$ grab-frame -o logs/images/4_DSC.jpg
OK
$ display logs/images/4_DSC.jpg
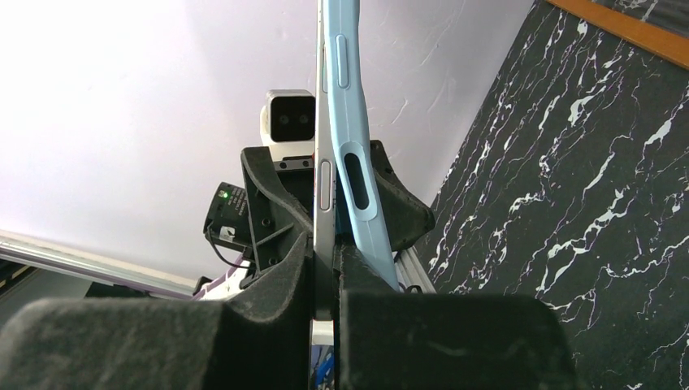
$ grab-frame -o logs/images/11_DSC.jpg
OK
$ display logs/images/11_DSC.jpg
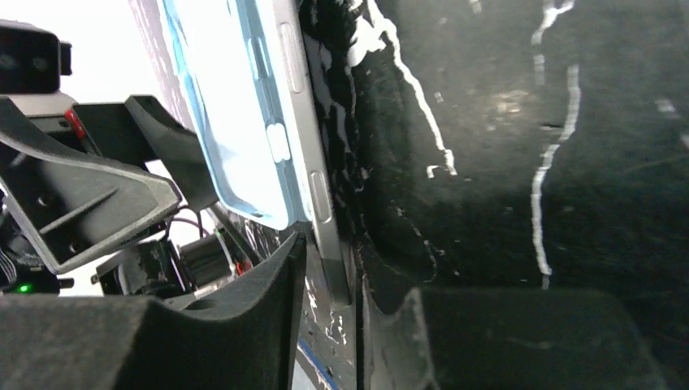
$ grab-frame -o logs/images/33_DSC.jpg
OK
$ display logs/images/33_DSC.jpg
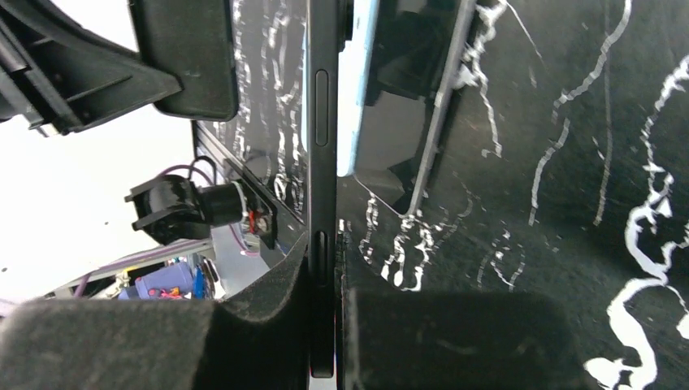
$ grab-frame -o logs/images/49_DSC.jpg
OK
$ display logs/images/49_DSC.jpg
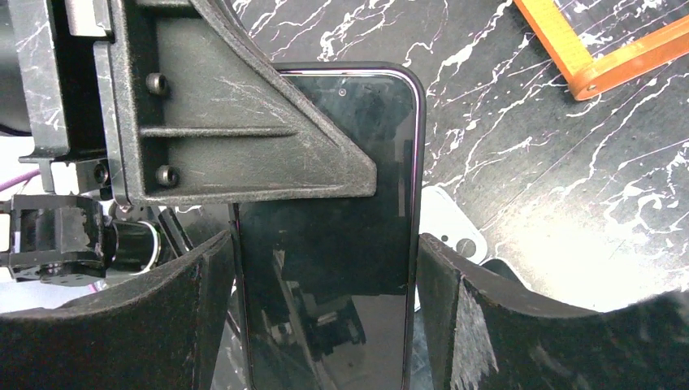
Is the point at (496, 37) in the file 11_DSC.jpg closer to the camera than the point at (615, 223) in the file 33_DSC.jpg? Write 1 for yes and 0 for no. 1
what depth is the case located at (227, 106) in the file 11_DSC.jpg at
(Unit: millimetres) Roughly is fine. 207 mm.
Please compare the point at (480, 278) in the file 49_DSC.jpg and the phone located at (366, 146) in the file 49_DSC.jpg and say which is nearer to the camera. The point at (480, 278) in the file 49_DSC.jpg.
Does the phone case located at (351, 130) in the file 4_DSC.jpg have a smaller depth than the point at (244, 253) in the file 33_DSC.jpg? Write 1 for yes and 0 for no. 1
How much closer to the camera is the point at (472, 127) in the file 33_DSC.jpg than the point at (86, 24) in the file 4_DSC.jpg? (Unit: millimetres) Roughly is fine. 431 mm.
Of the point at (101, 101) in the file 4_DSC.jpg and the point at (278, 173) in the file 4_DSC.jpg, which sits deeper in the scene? The point at (101, 101) in the file 4_DSC.jpg.
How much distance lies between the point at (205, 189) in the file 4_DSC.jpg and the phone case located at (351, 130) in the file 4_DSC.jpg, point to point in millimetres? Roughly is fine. 703 mm.
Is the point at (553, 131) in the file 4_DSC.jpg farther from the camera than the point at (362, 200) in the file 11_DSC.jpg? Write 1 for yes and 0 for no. 1
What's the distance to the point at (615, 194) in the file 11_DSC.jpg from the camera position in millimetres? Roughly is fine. 62 mm.
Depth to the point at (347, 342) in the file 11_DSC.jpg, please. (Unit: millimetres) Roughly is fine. 217 mm.
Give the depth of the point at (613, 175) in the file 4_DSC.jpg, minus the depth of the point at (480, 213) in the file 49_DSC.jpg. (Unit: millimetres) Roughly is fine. 95 mm.
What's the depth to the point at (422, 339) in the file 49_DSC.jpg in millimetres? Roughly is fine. 285 mm.
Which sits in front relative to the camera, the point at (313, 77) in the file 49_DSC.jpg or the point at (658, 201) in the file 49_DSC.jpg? The point at (313, 77) in the file 49_DSC.jpg.
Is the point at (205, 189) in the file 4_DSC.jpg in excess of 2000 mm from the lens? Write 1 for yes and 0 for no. 0
